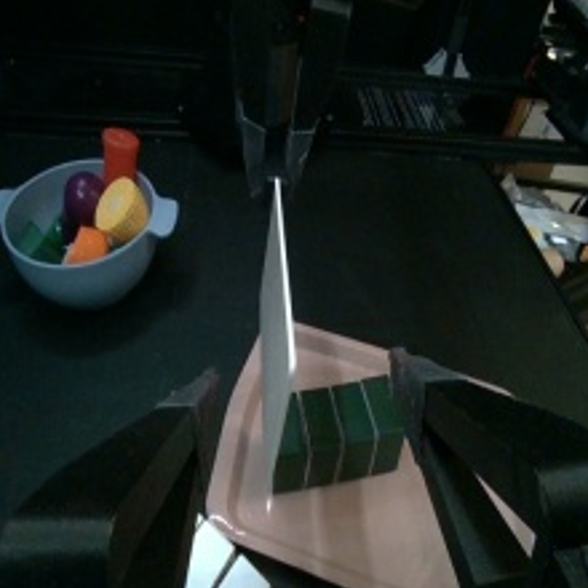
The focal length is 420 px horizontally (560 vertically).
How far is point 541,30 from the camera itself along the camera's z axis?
2.527ft

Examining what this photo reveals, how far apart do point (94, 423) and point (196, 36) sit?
597 mm

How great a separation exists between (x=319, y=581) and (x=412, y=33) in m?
0.724

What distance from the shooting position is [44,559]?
0.224 feet

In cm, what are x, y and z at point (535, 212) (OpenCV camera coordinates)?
(46.8, -11.8, 80.3)

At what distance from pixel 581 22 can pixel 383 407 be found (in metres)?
0.793

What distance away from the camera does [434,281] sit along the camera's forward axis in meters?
0.436

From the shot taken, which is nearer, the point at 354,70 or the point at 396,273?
the point at 396,273

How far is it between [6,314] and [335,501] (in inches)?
12.12

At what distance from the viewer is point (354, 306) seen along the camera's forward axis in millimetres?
406

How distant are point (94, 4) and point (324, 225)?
537 millimetres

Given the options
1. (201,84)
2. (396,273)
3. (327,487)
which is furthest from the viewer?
(201,84)

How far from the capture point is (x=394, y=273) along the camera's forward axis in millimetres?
439

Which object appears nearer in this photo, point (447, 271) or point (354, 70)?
point (447, 271)

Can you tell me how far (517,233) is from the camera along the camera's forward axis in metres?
0.498

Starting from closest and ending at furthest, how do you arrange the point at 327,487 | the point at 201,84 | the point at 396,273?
1. the point at 327,487
2. the point at 396,273
3. the point at 201,84

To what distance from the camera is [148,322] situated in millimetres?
376

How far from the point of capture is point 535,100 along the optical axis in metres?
0.737

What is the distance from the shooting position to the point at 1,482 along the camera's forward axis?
0.934 feet

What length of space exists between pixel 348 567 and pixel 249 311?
19.1 cm

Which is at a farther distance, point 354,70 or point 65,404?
point 354,70

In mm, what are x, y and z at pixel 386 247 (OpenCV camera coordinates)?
(102, -38, 463)

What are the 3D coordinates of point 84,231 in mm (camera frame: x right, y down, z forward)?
(-173, -39, 347)
